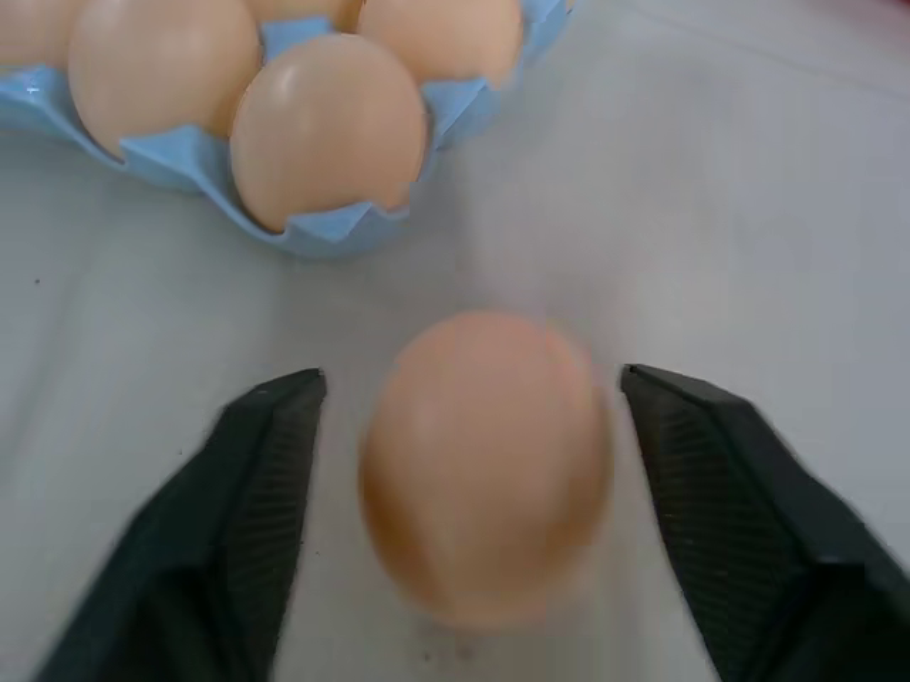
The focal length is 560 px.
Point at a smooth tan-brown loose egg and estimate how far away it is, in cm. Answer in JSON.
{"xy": [485, 462], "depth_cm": 7.9}
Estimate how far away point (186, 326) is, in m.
0.136
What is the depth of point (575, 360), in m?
0.094
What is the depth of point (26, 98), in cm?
13.2
